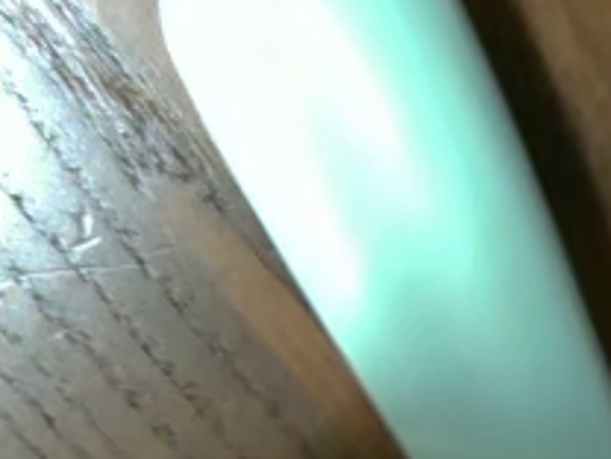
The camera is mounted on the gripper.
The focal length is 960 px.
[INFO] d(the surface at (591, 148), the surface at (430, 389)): 25 mm
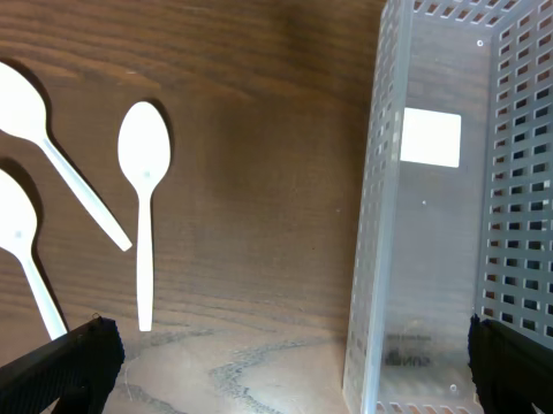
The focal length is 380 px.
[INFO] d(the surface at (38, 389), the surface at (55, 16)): 313 mm
